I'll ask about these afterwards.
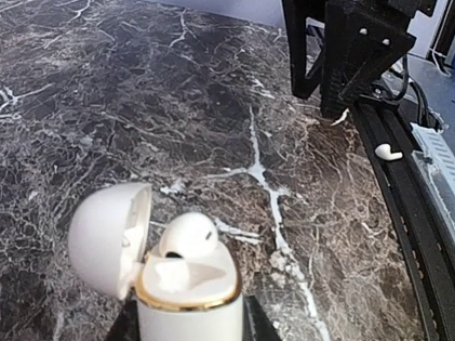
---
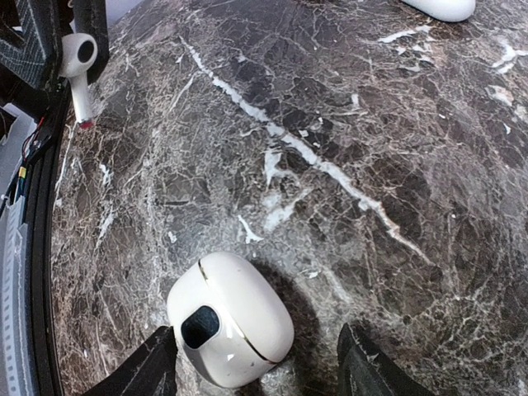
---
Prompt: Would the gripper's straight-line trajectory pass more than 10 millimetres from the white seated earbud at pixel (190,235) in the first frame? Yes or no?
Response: yes

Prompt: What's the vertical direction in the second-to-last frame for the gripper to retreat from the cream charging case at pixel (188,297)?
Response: down

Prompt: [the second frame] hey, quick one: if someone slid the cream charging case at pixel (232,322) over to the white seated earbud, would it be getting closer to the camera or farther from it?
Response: closer

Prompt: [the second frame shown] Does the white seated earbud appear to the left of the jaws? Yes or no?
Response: yes

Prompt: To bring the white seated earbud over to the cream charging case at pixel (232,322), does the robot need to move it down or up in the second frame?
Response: down

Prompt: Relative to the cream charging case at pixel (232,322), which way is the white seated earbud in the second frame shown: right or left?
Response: left

